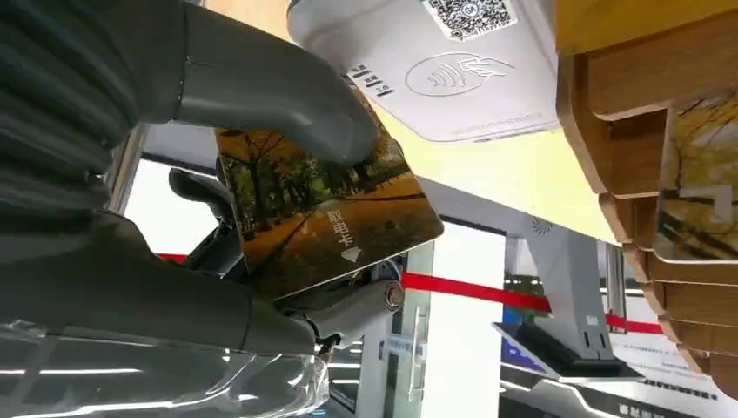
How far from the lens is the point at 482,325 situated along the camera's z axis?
370.7 cm

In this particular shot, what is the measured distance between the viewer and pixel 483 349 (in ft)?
12.048

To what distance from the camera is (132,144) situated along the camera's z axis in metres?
0.837

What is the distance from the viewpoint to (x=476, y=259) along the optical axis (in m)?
3.793

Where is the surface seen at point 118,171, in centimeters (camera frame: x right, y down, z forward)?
(-54.8, -8.8, 81.5)

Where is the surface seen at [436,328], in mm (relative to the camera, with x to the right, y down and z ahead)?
(605, 1058, 3417)

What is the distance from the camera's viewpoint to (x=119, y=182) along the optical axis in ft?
2.654

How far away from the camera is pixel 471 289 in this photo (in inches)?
49.29

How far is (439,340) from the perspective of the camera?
341.3 cm

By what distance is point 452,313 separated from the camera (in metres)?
3.536
